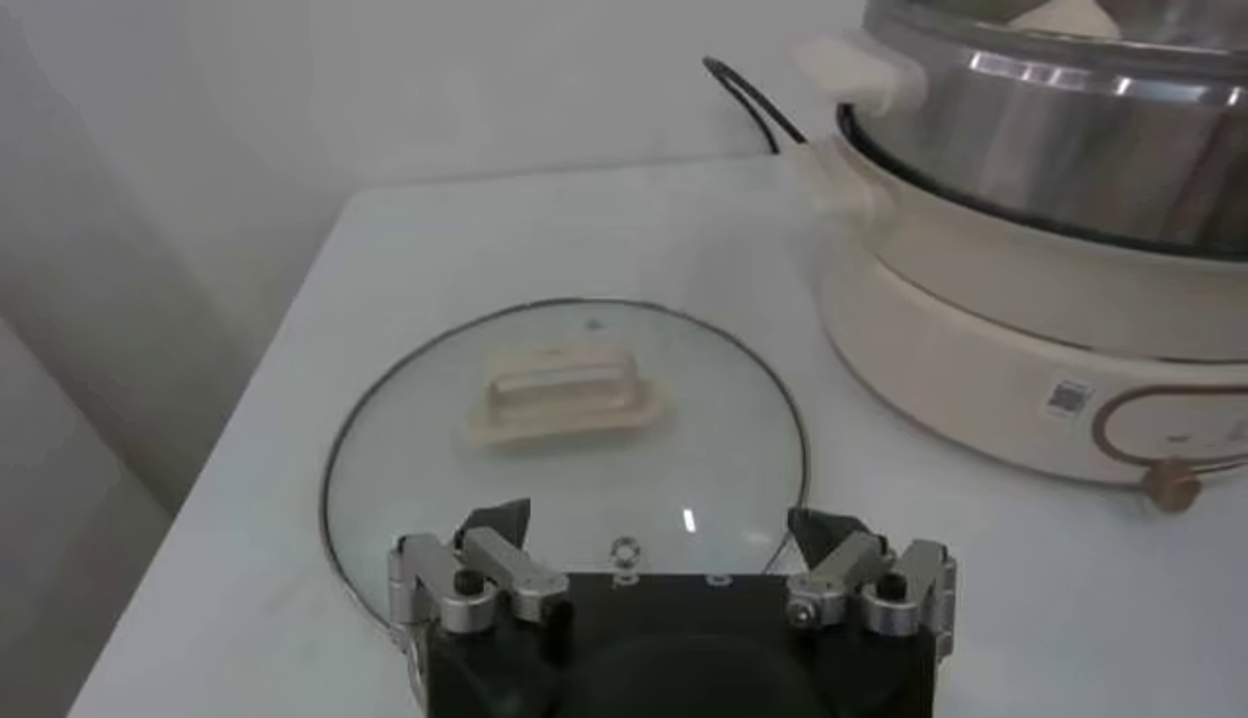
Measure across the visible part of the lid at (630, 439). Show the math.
Real size: about 27.4 cm
Edge pixels: (326, 474), (798, 420)
Apparent size = sqrt((798 - 326)^2 + (474 - 420)^2) = 475 px
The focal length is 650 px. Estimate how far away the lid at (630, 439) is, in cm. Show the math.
Distance = focal length * real size / apparent size = 650 * 27.4 / 475 = 37.5 cm
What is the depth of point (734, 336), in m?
0.446
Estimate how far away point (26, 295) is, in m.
0.628
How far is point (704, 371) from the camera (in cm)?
41.7
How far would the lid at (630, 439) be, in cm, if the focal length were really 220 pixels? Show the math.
Distance = focal length * real size / apparent size = 220 * 27.4 / 475 = 12.7 cm
